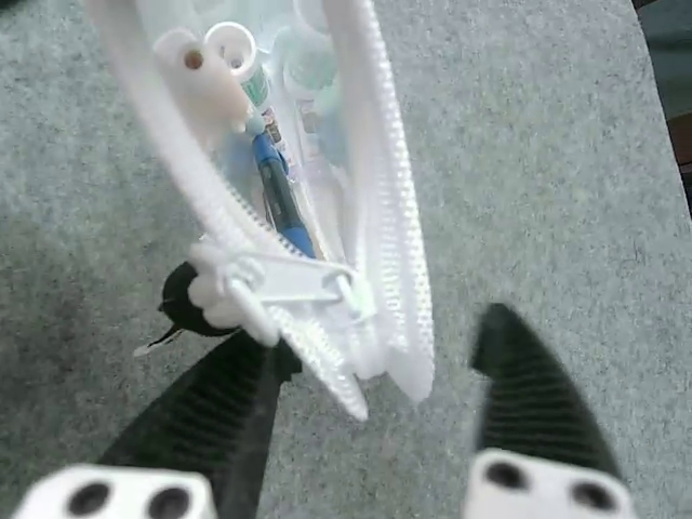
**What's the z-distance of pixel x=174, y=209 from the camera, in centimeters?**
26.6 cm

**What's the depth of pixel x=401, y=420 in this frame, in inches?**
11.8 in

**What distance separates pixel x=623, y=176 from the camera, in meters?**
0.390 m

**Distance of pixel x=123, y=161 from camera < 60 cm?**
yes

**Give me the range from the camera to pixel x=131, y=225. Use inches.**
10.2 in

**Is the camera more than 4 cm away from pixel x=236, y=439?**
yes

